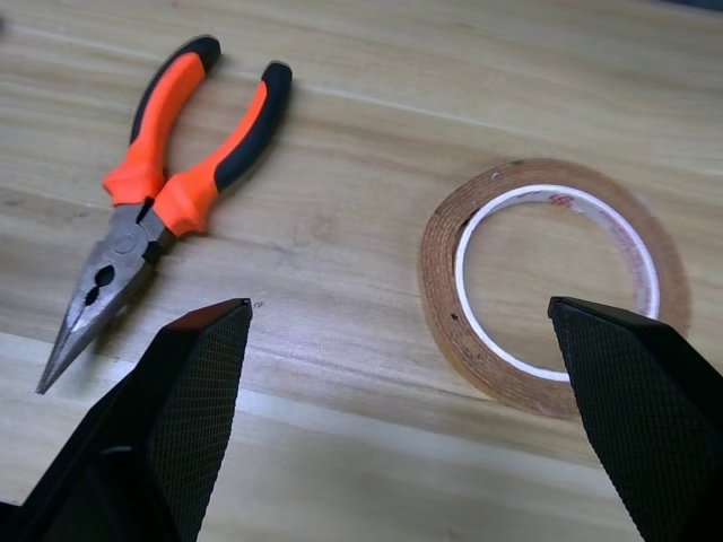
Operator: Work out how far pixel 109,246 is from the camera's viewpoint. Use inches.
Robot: 6.8 in
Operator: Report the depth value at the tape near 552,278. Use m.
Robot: 0.191 m
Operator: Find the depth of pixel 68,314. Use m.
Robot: 0.164 m
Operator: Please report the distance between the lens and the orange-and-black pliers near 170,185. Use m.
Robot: 0.178 m
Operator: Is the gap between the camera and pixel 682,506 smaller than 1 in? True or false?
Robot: false
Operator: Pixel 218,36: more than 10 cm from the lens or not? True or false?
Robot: true
